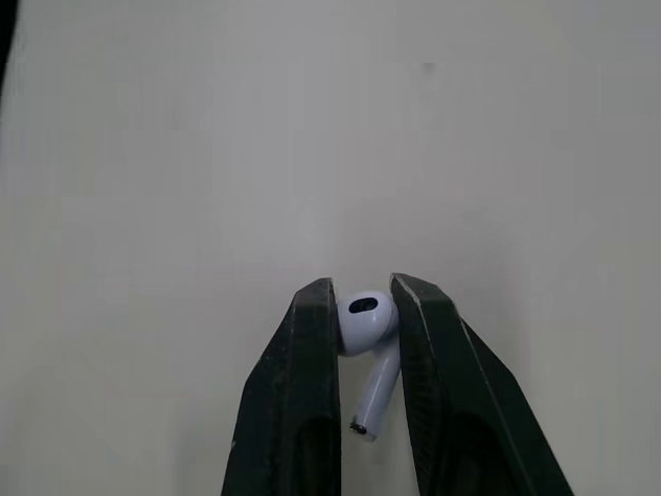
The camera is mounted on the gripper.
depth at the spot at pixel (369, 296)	9.1 cm
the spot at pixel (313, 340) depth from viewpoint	7.1 cm
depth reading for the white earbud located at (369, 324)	8.6 cm
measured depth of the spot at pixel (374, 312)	8.7 cm
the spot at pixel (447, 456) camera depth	6.3 cm
